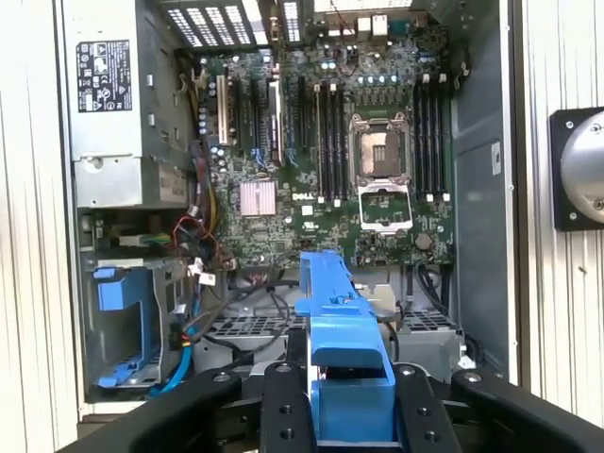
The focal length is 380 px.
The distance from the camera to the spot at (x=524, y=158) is 32.9 cm.
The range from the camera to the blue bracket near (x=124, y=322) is 42.1 cm.
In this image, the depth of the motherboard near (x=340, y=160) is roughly 47.8 cm.
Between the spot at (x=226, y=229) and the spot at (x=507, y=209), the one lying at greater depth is the spot at (x=226, y=229).
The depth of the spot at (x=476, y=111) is 40.9 cm.
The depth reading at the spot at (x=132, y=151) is 34.1 cm.
